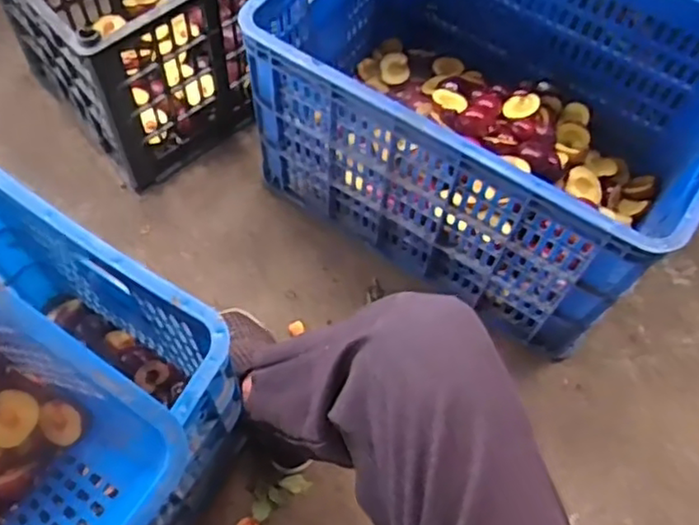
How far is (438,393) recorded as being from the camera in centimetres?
41.8

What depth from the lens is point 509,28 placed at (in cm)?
101.1

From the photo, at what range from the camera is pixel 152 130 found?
0.956 metres

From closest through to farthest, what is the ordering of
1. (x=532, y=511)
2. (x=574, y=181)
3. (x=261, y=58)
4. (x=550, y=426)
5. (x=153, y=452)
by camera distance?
1. (x=532, y=511)
2. (x=153, y=452)
3. (x=261, y=58)
4. (x=550, y=426)
5. (x=574, y=181)

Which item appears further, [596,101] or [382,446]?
[596,101]

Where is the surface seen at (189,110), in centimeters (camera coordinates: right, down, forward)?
(-24.0, -22.5, 98.2)

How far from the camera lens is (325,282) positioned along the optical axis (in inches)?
39.53

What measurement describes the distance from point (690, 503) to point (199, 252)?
75.7 centimetres

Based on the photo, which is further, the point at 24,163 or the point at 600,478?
the point at 24,163

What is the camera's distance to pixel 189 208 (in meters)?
1.050

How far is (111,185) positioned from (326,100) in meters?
0.436

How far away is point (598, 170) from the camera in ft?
3.295

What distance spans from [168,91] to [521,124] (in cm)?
49.6

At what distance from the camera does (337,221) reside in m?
0.994

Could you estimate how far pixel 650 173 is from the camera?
41.73 inches

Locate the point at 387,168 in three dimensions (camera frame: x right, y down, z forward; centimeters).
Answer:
(4.5, -11.4, 81.9)

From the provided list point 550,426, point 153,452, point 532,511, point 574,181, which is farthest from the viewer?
point 574,181

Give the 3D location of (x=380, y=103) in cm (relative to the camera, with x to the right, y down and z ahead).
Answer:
(3.2, -17.1, 72.4)

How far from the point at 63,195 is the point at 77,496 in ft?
2.065

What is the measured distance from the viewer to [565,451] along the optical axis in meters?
0.860

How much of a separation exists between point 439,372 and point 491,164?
1.114 ft

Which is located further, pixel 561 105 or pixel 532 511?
pixel 561 105

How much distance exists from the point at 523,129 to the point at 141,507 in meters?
0.708
